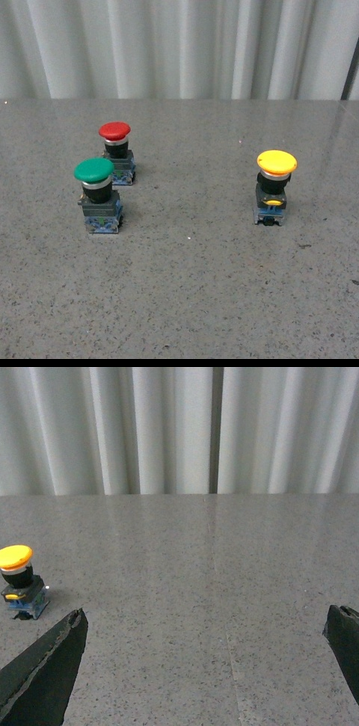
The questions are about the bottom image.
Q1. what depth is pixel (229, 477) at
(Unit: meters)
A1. 0.69 meters.

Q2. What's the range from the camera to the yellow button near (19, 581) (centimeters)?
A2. 31 centimeters.

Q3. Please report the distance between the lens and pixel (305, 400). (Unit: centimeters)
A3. 62 centimeters.

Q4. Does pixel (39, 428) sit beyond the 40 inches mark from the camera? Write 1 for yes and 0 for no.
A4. 0

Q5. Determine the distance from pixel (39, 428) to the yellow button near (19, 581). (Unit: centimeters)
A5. 48 centimeters.

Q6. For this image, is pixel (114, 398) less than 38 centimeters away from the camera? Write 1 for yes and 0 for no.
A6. 0

